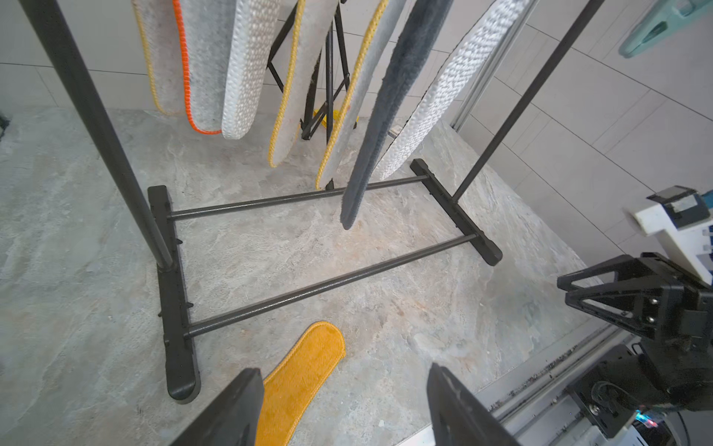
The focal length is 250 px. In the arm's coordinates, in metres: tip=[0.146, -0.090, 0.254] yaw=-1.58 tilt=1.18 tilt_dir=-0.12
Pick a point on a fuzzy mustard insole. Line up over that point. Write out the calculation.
Fuzzy mustard insole: pixel (293, 383)
Where the gripper would land: (290, 429)
Gap right in the picture ≈ -0.002 m
Gap up in the picture ≈ 0.043 m
Picture right, in the arm's axes = (cos(yaw), sin(yaw)) = (cos(-1.58), sin(-1.58)) = (-0.009, -1.000)
Picture up, in the arm's axes = (-sin(yaw), cos(yaw)) = (1.000, -0.009)
Move = gap right · picture right + gap up · picture up = -0.002 · (-0.009, -1.000) + 0.043 · (1.000, -0.009) = (0.043, 0.002) m
Goal = tip + move = (0.146, -0.090) + (0.043, 0.002) = (0.189, -0.088) m
Length of the move = √(0.043² + 0.002²) = 0.043 m
Lined up before moving (within 0.02 m)? 0.043 ≥ 0.02, so no
